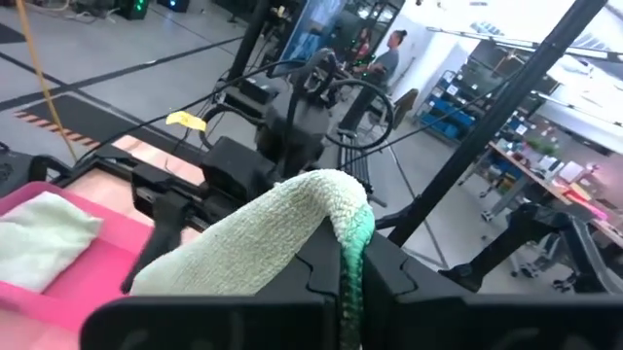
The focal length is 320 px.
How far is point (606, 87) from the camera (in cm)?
409.6
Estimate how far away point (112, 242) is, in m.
0.572
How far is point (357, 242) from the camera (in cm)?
8.5
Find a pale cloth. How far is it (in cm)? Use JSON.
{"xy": [40, 233], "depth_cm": 49.2}
